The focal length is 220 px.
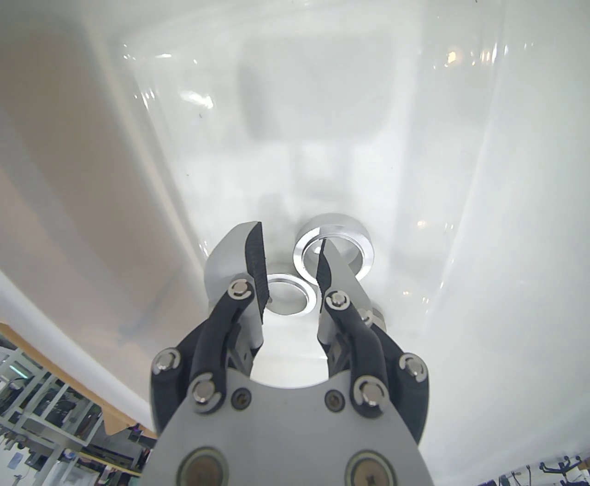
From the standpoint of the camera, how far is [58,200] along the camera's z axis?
82 millimetres

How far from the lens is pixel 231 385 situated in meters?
0.062

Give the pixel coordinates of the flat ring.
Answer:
(289,279)

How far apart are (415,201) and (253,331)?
0.111 meters

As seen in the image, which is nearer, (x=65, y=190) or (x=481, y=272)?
(x=65, y=190)

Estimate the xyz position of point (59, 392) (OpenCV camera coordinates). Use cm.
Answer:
(-292.4, 188.1, 253.3)

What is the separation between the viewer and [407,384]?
0.066m

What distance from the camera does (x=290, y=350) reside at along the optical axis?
0.764 ft

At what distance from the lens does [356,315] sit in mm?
84

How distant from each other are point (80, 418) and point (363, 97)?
486.7 cm

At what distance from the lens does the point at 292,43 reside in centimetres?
9.1

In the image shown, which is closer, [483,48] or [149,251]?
[483,48]

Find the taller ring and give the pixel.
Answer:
(362, 244)

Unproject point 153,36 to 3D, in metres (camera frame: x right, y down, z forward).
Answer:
(-0.063, -0.098, 0.094)

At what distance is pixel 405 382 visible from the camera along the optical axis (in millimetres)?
66

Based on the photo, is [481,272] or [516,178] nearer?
[516,178]

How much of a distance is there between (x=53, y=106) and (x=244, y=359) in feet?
0.415

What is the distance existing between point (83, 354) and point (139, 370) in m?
0.035

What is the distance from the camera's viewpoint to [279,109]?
0.351 feet
